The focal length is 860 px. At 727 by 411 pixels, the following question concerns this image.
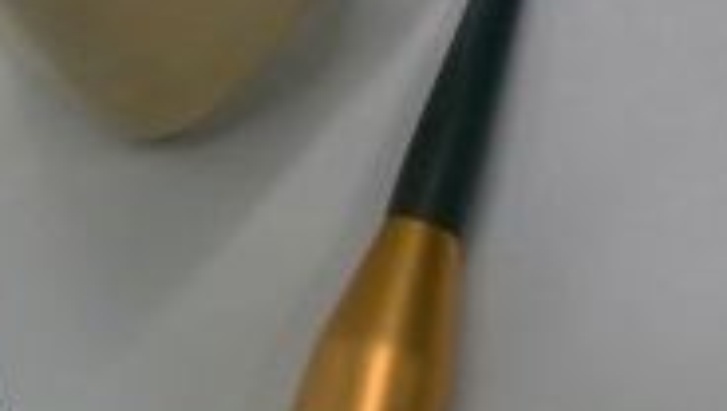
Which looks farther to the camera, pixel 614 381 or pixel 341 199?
pixel 341 199

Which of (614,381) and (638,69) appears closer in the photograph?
(614,381)

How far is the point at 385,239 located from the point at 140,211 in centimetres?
6.4

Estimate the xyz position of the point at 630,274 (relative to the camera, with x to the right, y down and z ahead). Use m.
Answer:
(0.055, 0.015, 0.184)

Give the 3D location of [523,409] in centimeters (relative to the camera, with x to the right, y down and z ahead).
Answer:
(3.2, 4.1, 17.5)

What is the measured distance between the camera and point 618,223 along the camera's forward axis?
189 mm

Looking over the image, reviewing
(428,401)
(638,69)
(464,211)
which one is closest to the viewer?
(428,401)

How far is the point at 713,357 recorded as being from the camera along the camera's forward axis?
0.576 feet

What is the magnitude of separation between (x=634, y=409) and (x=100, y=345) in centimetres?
11.4

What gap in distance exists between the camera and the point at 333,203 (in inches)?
7.74

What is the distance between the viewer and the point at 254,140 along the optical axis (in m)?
0.205

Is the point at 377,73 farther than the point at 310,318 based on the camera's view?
Yes

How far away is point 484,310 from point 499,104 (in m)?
0.050

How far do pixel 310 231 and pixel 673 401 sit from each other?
0.273 ft

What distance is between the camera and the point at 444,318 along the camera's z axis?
0.553ft

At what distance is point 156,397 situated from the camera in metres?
0.182

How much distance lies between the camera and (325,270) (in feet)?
0.624

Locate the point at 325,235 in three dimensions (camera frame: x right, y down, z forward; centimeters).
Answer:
(-0.9, 0.7, 19.4)

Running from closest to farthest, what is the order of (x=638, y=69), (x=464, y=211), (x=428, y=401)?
1. (x=428, y=401)
2. (x=464, y=211)
3. (x=638, y=69)

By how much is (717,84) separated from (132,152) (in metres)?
0.136

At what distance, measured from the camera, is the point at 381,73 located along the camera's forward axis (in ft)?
0.686

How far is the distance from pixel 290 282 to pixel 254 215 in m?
0.019

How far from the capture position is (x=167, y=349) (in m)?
0.186
